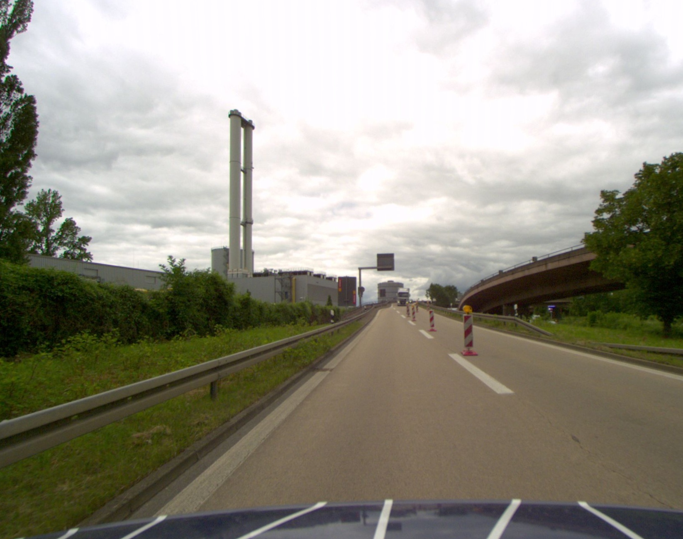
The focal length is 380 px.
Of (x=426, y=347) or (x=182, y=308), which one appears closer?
(x=426, y=347)

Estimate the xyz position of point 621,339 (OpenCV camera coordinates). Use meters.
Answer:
(10.44, 2.55, 12.54)

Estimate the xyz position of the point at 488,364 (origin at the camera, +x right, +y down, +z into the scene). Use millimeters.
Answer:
(4051, 2586, 9626)

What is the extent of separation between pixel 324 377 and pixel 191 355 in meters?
4.52

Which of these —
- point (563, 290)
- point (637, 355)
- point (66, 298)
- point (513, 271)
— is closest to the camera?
point (637, 355)

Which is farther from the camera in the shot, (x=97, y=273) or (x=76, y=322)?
(x=97, y=273)

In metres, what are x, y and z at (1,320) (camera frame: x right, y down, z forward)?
(-7.92, 1.29, 10.04)

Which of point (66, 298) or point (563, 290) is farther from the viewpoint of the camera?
point (563, 290)

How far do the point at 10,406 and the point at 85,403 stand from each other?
0.72m

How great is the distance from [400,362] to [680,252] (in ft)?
36.5

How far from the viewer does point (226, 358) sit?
10.9 metres

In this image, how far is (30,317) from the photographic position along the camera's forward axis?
10716 mm

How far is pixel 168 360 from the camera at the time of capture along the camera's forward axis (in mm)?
10194

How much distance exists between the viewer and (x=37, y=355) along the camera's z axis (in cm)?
1097

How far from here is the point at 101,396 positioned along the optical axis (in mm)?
6764

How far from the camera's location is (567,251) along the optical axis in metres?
31.8

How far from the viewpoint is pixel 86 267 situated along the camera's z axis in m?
60.2

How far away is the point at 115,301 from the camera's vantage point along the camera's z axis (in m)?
13.8

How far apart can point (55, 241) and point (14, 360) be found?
84.0m

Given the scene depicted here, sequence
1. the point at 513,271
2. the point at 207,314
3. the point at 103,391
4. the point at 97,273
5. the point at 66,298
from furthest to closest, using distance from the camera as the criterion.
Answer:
1. the point at 97,273
2. the point at 513,271
3. the point at 207,314
4. the point at 66,298
5. the point at 103,391

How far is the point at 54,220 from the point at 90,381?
282 ft

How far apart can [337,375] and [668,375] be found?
744 centimetres

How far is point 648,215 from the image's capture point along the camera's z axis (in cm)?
1339
